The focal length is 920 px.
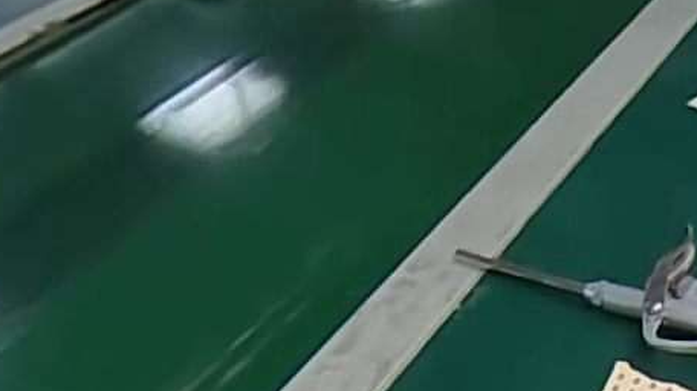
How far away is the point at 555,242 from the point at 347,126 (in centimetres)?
65.9

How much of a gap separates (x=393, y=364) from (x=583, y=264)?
0.150m

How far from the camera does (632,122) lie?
511 mm

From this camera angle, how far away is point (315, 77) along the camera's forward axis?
1118 millimetres

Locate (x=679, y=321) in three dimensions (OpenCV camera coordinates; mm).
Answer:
(140, 53, 371)

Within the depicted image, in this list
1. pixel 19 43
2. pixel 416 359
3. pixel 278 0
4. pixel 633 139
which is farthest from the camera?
pixel 278 0

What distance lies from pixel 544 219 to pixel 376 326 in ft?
0.408

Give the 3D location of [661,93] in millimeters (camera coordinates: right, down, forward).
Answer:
(188, -62, 534)

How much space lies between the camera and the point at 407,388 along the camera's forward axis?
0.383 meters

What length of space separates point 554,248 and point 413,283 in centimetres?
10.0

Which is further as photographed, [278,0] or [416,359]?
[278,0]

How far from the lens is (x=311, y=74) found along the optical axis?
1.120 metres

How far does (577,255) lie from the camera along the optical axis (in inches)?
19.58

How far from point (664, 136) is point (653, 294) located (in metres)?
0.159

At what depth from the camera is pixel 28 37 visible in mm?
761

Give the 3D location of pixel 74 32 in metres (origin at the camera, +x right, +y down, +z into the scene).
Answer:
(-0.214, -0.128, 0.791)

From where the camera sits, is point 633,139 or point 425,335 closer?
point 425,335

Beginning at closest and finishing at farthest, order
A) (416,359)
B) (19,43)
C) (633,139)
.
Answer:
(416,359) < (633,139) < (19,43)

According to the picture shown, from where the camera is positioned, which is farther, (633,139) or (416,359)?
(633,139)

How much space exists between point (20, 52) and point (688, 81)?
495 mm

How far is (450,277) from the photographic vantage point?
1.470ft

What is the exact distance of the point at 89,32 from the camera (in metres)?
0.805

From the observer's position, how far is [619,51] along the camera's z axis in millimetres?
570
